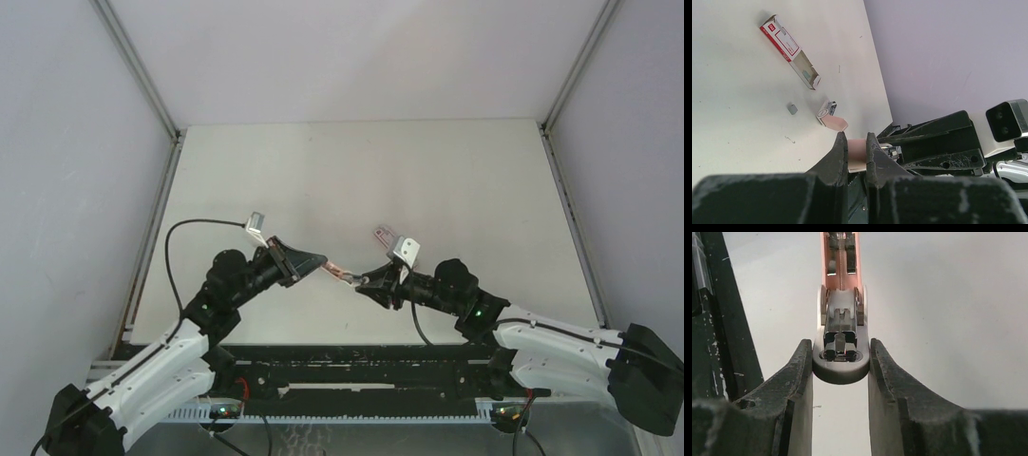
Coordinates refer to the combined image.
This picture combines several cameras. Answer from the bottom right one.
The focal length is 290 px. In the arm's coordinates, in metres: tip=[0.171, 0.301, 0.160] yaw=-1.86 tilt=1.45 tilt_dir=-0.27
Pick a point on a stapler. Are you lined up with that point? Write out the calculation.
Stapler: at (842, 250)
Spot straight below the gripper: (843, 345)
Offset right in the picture ≈ 0.001 m
Offset up in the picture ≈ 0.052 m
Picture right, in the arm's axes = (cos(yaw), sin(yaw)) = (cos(-1.86), sin(-1.86)) = (-0.285, -0.958)
Picture up, in the arm's axes = (-sin(yaw), cos(yaw)) = (0.958, -0.285)
Move = offset right × picture right + offset up × picture up = 0.001 × (-0.285, -0.958) + 0.052 × (0.958, -0.285) = (0.050, -0.016) m
New position = tip + move = (0.171, 0.301) + (0.050, -0.016) = (0.221, 0.285) m
Distance to move = √(0.050² + (-0.016)²) = 0.052 m
Lined up (within 0.02 m)? 0.052 ≥ 0.02, so no
